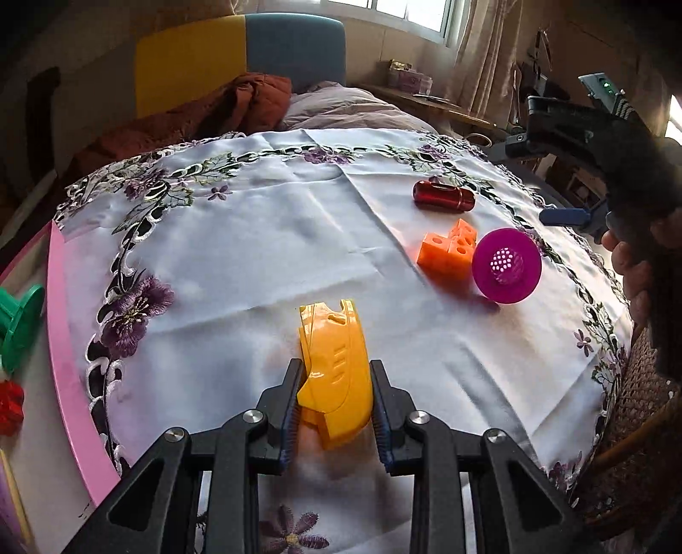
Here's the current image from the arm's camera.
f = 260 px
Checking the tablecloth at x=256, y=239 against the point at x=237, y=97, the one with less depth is the tablecloth at x=256, y=239.
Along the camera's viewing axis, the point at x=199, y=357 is 11.9 centimetres out.
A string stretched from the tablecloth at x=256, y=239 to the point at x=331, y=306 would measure 7.8 centimetres.
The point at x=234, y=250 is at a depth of 17.1 centimetres.
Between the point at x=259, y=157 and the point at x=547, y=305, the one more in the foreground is the point at x=547, y=305.
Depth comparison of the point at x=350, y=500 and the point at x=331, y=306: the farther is the point at x=331, y=306.
